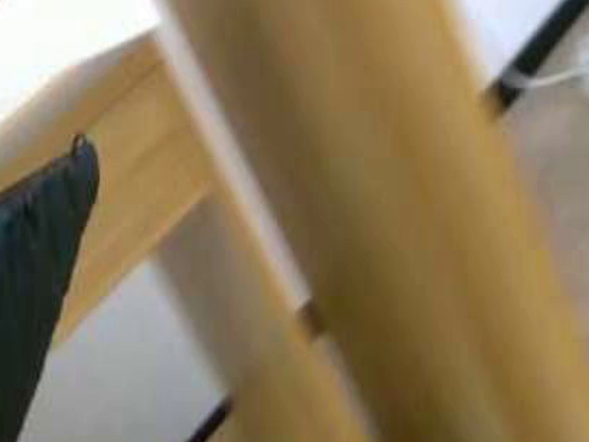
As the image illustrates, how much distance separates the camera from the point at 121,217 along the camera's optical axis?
1.540ft

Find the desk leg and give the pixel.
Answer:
(387,256)

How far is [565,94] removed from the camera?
124.8 cm

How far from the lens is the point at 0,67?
0.907 metres

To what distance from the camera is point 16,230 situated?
0.329 feet

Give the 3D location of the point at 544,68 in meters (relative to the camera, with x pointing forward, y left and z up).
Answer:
(1.339, -0.490, 0.224)

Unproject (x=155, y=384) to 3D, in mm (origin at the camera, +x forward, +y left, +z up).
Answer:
(1024, 196, -173)

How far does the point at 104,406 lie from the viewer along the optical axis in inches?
39.15

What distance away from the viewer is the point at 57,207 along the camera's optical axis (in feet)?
0.367

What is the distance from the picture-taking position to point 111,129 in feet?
1.520

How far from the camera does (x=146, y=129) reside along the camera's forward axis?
0.474 meters
